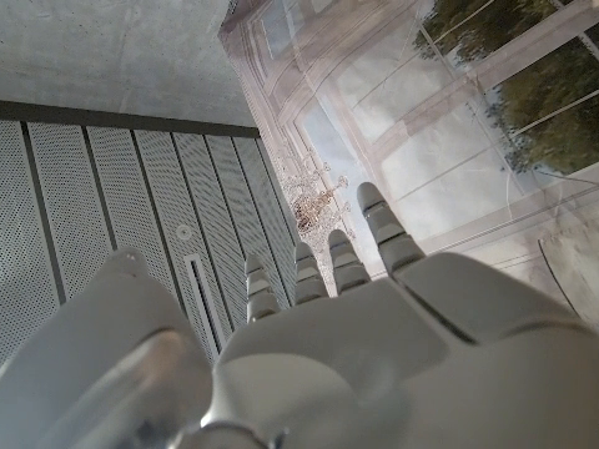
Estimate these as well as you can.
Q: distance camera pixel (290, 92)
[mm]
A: 690 millimetres
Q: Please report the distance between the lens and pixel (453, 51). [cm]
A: 47.2 centimetres
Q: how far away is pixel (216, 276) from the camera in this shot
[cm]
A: 130.4 centimetres
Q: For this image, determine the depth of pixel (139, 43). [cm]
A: 102.9 centimetres
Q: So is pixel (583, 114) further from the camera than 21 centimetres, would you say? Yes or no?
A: Yes
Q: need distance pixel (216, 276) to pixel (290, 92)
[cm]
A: 89.4 centimetres
